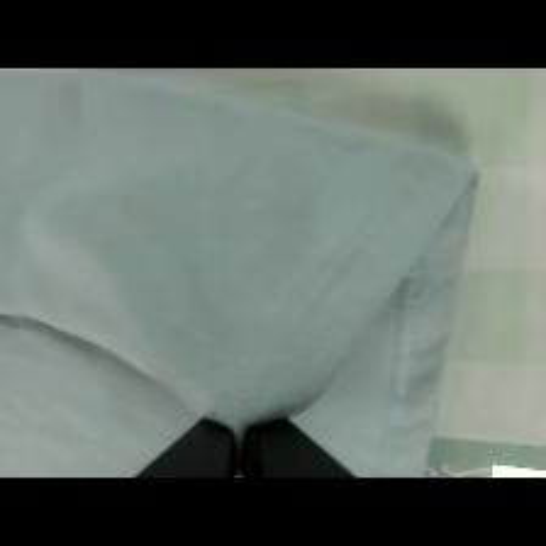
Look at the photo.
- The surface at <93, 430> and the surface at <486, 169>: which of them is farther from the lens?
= surface at <93, 430>
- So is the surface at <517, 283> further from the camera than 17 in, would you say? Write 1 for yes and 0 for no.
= 0
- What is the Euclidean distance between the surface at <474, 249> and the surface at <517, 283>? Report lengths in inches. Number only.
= 0.9
